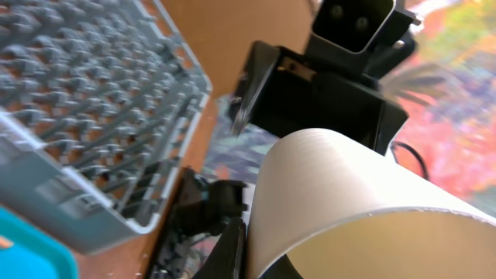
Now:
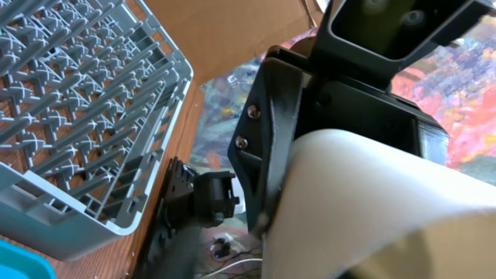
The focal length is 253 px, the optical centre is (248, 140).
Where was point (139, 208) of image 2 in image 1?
[157, 210]
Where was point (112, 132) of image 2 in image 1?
[135, 137]
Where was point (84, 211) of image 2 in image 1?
[110, 208]
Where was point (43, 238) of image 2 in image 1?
[70, 231]
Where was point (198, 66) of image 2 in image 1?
[217, 81]
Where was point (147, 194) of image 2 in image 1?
[165, 197]
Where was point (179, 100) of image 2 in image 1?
[196, 112]
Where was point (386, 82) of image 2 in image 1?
moved
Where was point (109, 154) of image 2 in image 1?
[131, 158]
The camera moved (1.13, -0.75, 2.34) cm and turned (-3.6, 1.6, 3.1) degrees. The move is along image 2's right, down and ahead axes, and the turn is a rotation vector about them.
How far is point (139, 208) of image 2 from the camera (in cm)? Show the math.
In image 1: (157, 210)
Lens distortion: small
Without the rotation = (157, 210) rotated by (3.6, -1.6, -3.1) degrees = (154, 199)
Disparity in x = 154 - 139 = 15 px
Pixels from centre = 154 - 248 = -94 px
Depth = (focal length * move right - pixels from centre * move ahead) / disparity = (253 * 1.13 - (-94) * 2.34) / 15 = (285.89 - (-219.96)) / 15 = 505.85 / 15 = 33.7 cm
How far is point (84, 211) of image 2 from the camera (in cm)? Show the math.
In image 1: (110, 208)
Lens distortion: small
Without the rotation = (110, 208) rotated by (3.6, -1.6, -3.1) degrees = (106, 200)
Disparity in x = 106 - 84 = 22 px
Pixels from centre = 106 - 248 = -142 px
Depth = (focal length * move right - pixels from centre * move ahead) / disparity = (253 * 1.13 - (-142) * 2.34) / 22 = (285.89 - (-332.28)) / 22 = 618.17 / 22 = 28.1 cm
